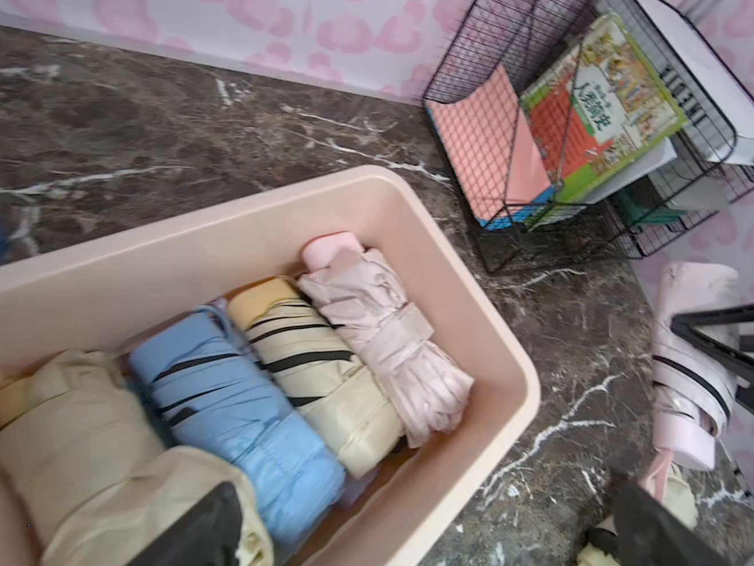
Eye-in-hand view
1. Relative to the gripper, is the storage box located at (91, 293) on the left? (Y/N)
Y
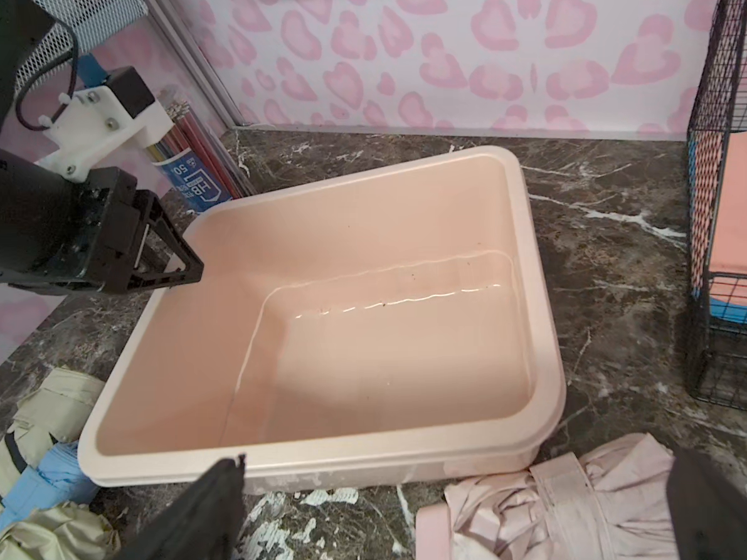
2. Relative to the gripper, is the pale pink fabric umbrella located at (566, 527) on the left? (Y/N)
N
